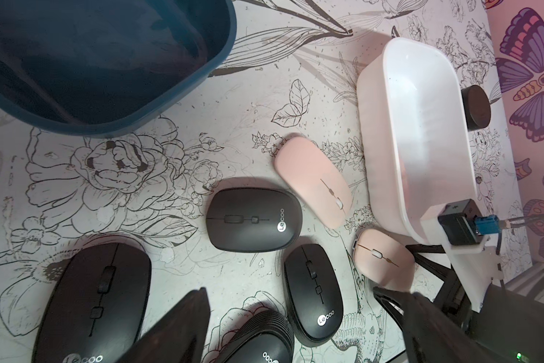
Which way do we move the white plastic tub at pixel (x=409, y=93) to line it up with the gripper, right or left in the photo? Left.
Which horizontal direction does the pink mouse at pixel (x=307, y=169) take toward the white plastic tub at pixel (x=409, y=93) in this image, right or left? Right.
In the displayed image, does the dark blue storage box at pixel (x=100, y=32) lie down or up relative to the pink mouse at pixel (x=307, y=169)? Up.
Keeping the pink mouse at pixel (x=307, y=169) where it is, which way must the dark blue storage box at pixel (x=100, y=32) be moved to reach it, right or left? Right.
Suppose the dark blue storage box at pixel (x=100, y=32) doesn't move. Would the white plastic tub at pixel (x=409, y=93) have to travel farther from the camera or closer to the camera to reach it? Closer.
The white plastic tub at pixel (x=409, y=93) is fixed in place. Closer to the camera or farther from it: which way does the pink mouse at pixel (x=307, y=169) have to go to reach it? Farther.
